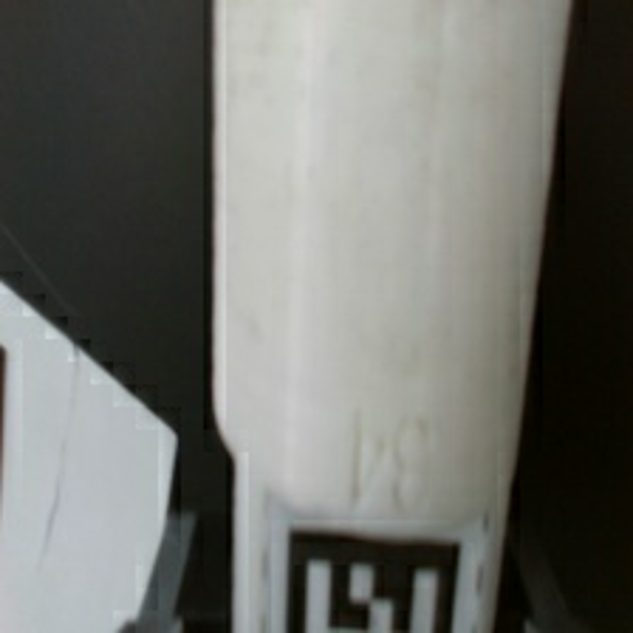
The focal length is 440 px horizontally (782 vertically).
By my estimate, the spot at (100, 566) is 126 mm from the camera.
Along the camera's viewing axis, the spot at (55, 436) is 122 mm out.
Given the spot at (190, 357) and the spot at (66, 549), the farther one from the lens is the spot at (66, 549).
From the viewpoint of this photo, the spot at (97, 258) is 109 mm away.
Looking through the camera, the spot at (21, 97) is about 107 mm away.
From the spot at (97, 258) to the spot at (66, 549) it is 53 mm.
